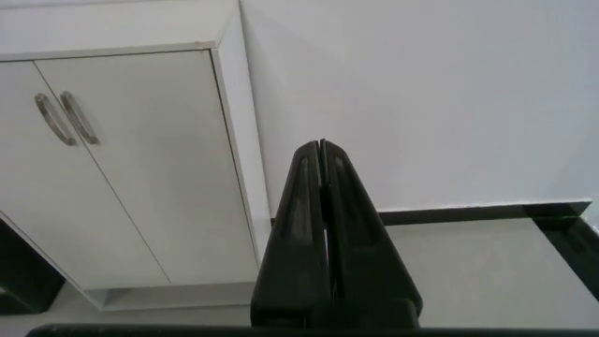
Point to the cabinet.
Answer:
(140, 160)

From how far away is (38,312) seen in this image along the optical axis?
0.941m

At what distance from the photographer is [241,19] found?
672mm
